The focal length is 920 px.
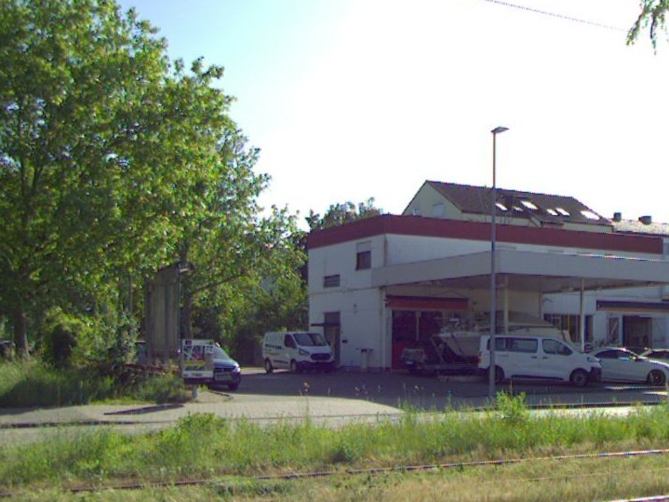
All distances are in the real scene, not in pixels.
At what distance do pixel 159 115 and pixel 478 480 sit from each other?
2879 centimetres

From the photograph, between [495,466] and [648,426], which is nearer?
[495,466]

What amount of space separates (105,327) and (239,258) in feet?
126

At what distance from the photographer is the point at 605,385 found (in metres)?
31.3

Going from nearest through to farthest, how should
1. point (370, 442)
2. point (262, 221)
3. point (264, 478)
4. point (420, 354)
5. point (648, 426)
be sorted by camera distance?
point (264, 478), point (370, 442), point (648, 426), point (420, 354), point (262, 221)

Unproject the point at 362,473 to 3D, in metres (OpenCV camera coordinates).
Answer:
(0.30, 2.25, 9.47)

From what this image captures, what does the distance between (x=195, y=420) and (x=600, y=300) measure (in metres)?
42.3

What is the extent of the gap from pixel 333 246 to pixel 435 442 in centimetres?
3650

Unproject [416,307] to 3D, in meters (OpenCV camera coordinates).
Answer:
(4.02, 2.68, 44.56)

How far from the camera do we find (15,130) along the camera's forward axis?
31207 millimetres

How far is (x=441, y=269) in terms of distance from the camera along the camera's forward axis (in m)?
41.0

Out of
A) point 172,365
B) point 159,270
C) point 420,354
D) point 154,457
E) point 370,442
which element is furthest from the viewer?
point 420,354

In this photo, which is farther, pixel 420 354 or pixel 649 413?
pixel 420 354

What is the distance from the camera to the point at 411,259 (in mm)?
39983

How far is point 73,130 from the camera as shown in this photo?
34360mm

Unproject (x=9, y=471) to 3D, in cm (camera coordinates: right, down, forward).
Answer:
(-336, 220, 948)

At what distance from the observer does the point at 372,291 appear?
1751 inches

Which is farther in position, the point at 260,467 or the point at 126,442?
the point at 126,442

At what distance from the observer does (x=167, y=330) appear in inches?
1145

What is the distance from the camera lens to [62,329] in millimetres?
38513

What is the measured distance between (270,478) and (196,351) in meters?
17.2

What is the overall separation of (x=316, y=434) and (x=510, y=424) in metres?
2.97

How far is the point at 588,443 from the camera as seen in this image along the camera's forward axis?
1192cm
